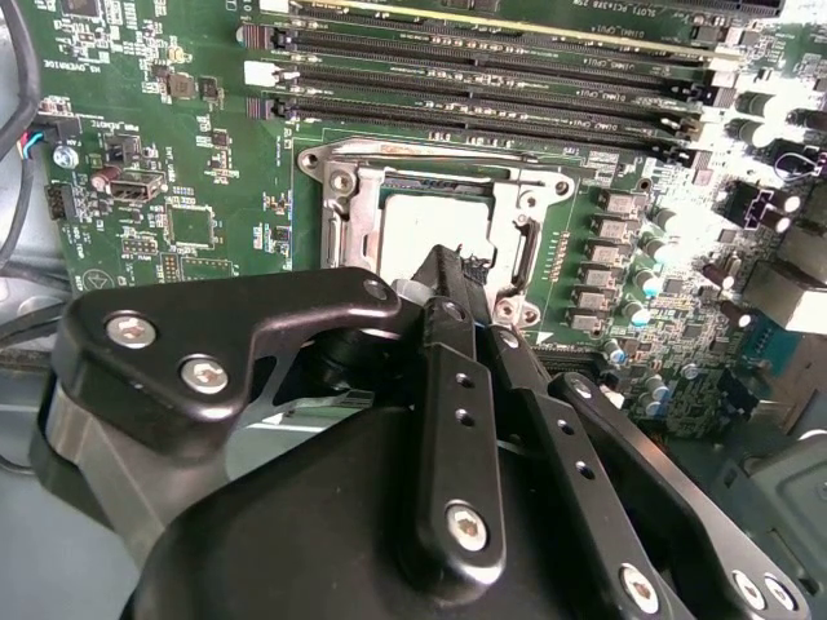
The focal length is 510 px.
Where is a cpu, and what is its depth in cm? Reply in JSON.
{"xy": [433, 213], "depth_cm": 18.9}
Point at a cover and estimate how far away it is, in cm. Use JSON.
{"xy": [346, 213], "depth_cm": 19.2}
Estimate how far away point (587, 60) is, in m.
0.172
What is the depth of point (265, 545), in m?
0.058
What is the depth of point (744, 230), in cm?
20.5
